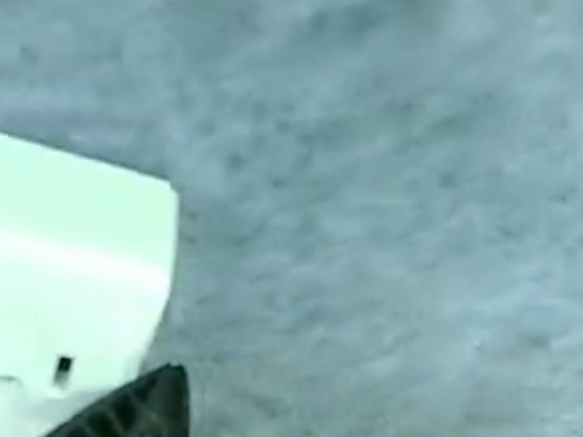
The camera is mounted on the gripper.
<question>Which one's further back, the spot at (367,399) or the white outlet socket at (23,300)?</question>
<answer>spot at (367,399)</answer>
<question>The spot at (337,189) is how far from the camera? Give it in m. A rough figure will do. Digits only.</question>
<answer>0.12</answer>
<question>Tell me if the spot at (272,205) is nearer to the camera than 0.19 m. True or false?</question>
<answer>True.</answer>
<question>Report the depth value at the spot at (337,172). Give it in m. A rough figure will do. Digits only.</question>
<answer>0.12</answer>
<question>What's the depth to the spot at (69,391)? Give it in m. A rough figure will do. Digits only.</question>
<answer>0.12</answer>
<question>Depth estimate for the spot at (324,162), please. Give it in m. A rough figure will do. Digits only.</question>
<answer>0.12</answer>
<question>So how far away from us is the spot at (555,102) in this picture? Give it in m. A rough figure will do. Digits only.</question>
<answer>0.12</answer>
